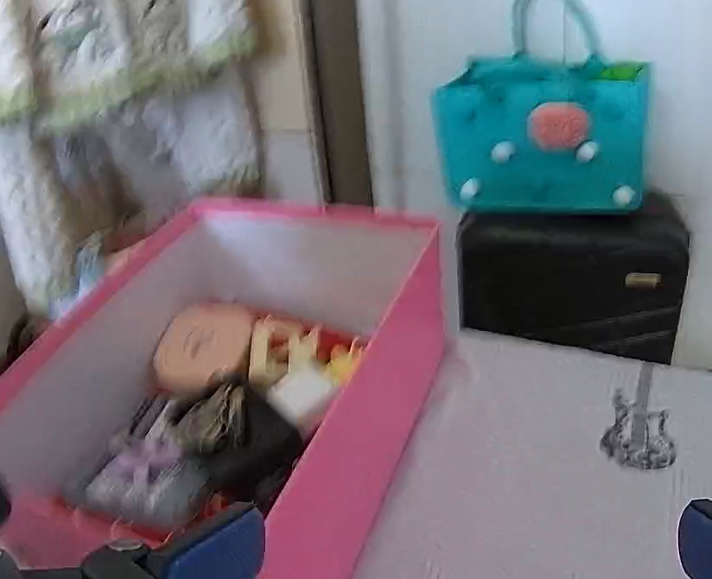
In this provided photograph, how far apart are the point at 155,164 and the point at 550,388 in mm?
1333

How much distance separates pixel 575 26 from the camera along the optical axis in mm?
932

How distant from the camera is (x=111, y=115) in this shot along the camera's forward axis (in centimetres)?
138.9

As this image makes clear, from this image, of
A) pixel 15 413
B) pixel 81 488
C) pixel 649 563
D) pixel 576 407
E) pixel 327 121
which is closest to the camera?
pixel 649 563

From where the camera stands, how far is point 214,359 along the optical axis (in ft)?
1.476

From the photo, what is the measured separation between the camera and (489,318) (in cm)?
99.8

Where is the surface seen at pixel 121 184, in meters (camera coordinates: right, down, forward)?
(-0.644, -0.292, 1.648)

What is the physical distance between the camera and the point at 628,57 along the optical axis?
92.5 centimetres

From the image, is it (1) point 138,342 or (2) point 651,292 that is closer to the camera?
(1) point 138,342

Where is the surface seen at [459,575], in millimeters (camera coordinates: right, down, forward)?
(52, 154, 317)

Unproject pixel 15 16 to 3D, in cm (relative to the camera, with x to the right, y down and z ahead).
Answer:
(-53.9, -42.4, 82.0)

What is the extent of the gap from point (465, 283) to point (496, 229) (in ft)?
0.328

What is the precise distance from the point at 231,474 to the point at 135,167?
1.386m

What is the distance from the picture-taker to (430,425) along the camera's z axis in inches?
16.53

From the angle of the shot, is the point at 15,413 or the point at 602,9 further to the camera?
the point at 602,9

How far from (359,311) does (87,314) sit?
203mm

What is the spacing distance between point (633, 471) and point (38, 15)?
102.1 cm

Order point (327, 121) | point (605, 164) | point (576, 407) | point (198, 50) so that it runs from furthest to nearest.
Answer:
point (327, 121), point (198, 50), point (605, 164), point (576, 407)

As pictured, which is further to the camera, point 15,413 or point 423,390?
point 423,390

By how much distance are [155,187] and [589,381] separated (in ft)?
4.505

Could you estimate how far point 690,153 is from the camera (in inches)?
37.98

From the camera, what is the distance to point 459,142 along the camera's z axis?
91.8 cm

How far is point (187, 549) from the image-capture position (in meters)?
0.097
